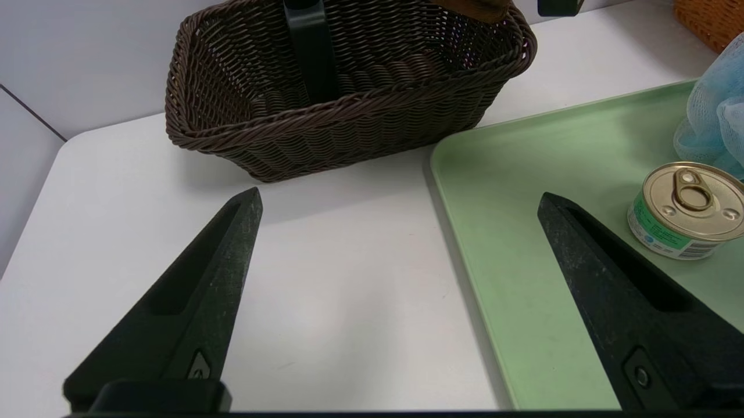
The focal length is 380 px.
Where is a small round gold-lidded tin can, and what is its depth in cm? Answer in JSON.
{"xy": [686, 219], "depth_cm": 25.1}
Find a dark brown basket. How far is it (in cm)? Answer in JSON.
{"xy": [427, 61], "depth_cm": 42.8}
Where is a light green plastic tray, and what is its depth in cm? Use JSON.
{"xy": [579, 152], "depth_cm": 33.9}
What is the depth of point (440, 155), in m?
0.358
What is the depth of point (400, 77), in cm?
42.1
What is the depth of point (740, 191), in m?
0.256
